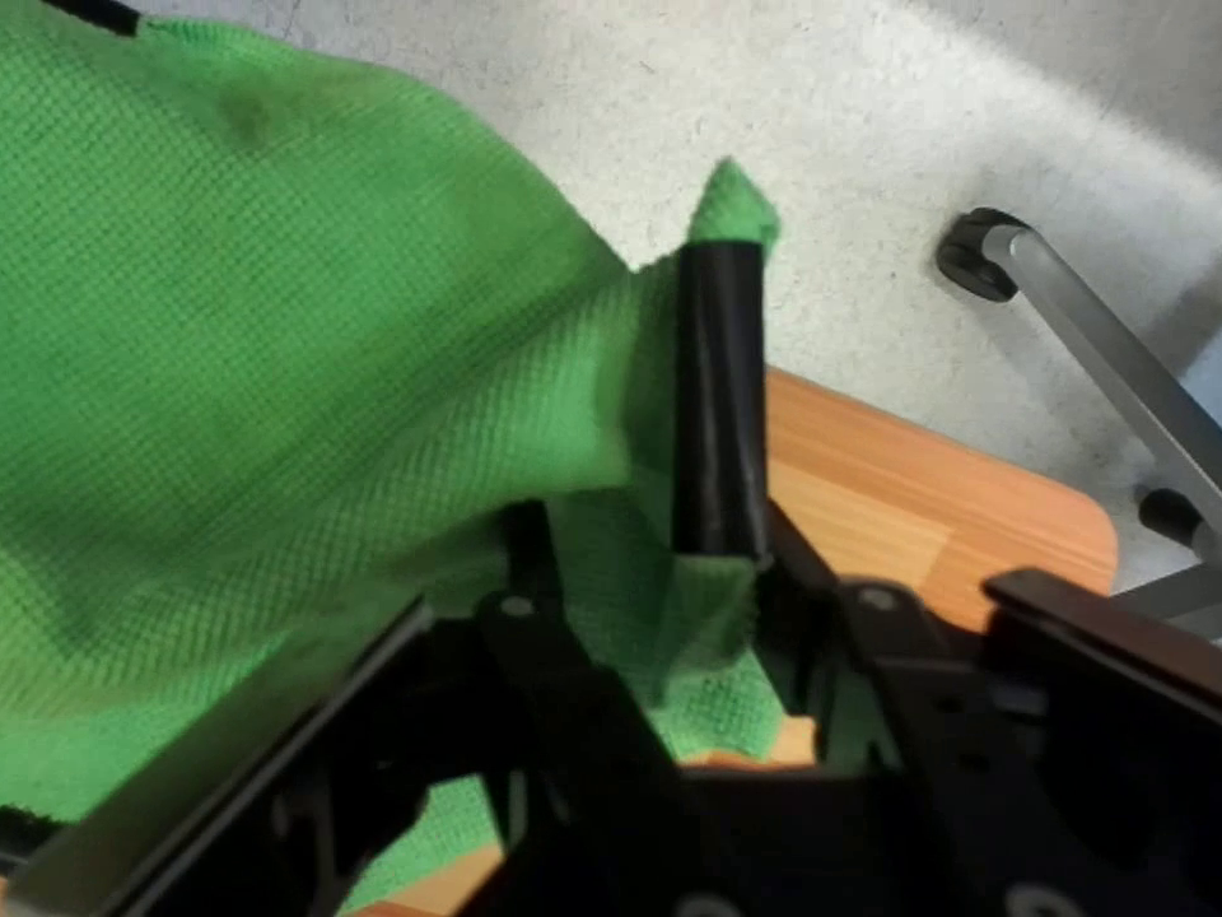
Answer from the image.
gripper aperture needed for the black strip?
1.3 cm

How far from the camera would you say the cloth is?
15.7 cm

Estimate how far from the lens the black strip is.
13.3 cm

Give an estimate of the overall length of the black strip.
4.6 cm

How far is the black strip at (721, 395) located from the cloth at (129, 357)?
9.7 cm

